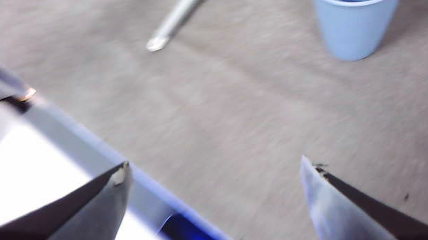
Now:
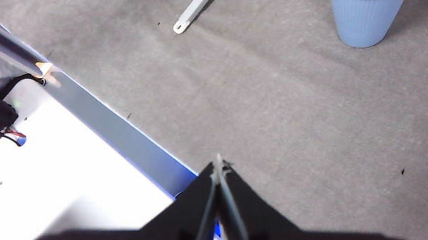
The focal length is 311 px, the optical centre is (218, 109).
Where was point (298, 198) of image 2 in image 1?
[290, 231]
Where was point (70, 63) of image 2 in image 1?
[39, 86]
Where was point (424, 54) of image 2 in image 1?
[420, 65]
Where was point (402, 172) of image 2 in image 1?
[406, 198]
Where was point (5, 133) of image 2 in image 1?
out of view
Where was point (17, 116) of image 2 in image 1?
out of view
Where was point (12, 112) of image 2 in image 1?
out of view
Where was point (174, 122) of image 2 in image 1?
[152, 147]
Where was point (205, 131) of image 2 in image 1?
[185, 157]
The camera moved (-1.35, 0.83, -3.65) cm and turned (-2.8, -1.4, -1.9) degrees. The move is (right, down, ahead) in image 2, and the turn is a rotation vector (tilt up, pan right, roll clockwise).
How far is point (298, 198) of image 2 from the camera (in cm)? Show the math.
In image 1: (290, 231)
Lens distortion: small
With the camera's turn undone = (290, 231) rotated by (2.8, 1.4, 1.9) degrees = (293, 217)
Disparity in y = 217 - 198 = 19 px
Pixels from centre = 217 - 109 = 108 px
Depth = (focal length × move down - pixels from centre × move ahead) / disparity = (311 × 0.83 - 108 × (-3.65)) / 19 = (258.13 - (-394.2)) / 19 = 652.33 / 19 = 34.3 cm
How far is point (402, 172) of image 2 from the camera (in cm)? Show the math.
In image 1: (406, 198)
Lens distortion: small
With the camera's turn undone = (406, 198) rotated by (2.8, 1.4, 1.9) degrees = (411, 189)
Disparity in y = 189 - 172 = 17 px
Pixels from centre = 189 - 109 = 80 px
Depth = (focal length × move down - pixels from centre × move ahead) / disparity = (311 × 0.83 - 80 × (-3.65)) / 17 = (258.13 - (-292)) / 17 = 550.13 / 17 = 32.4 cm
